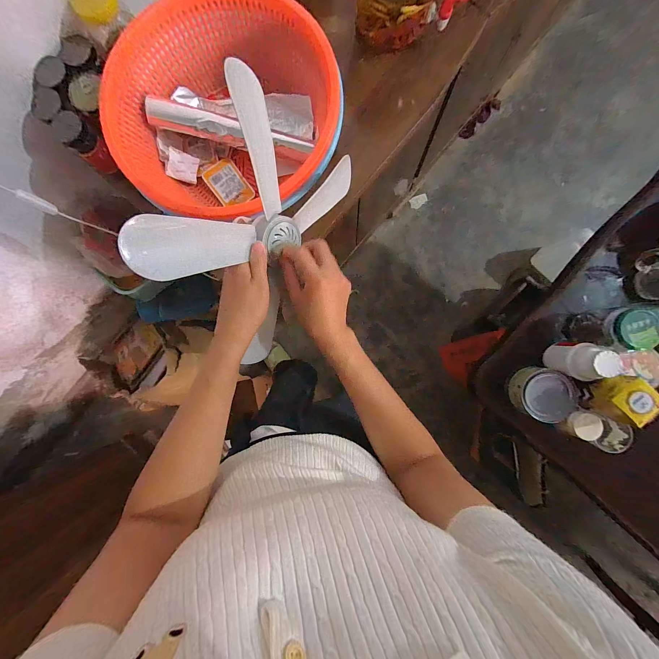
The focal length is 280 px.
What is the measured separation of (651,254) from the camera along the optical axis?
0.526m

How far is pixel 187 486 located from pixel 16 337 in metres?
0.999

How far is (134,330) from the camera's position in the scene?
1.179m

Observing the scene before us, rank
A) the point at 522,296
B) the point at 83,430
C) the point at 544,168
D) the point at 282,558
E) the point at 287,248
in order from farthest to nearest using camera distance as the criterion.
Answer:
the point at 83,430, the point at 544,168, the point at 522,296, the point at 287,248, the point at 282,558

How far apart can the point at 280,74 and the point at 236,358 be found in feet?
1.844

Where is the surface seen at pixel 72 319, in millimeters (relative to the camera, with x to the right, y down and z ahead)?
(-896, -35, 990)

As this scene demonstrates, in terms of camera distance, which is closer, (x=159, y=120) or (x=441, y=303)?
(x=159, y=120)

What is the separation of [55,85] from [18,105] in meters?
0.104

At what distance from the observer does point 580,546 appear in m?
1.128

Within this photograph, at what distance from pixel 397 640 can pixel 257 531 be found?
111mm

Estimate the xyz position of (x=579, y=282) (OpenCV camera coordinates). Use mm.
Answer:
(586, -111, 666)

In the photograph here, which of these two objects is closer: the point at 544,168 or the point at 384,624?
the point at 384,624

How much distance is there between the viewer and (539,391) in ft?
1.782

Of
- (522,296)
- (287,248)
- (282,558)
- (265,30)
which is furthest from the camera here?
(522,296)

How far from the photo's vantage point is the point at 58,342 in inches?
39.96

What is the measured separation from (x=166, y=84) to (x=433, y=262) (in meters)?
1.193

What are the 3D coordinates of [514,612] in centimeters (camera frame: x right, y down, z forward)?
(10.8, 16.6, 16.6)

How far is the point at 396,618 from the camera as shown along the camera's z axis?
17.3 centimetres

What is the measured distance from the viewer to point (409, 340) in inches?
51.64

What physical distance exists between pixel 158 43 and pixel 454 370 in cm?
134.0

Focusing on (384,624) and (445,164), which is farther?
(445,164)

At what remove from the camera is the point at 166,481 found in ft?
0.991

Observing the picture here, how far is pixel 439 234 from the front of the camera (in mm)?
1388
